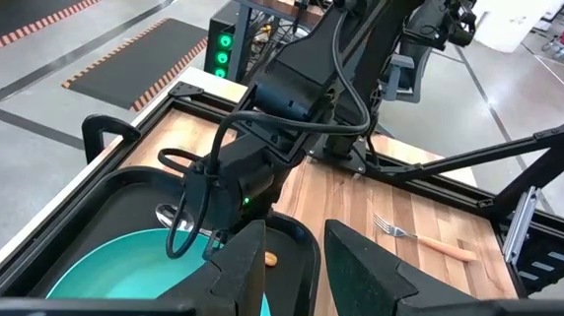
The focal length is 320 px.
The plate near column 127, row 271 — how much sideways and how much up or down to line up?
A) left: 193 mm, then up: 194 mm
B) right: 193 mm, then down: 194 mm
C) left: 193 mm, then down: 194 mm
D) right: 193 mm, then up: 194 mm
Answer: C) left: 193 mm, then down: 194 mm
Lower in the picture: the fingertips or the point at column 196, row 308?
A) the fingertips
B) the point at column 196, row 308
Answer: B) the point at column 196, row 308
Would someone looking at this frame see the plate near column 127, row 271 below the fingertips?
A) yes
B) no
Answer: A) yes
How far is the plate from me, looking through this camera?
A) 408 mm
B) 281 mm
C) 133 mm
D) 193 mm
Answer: A) 408 mm
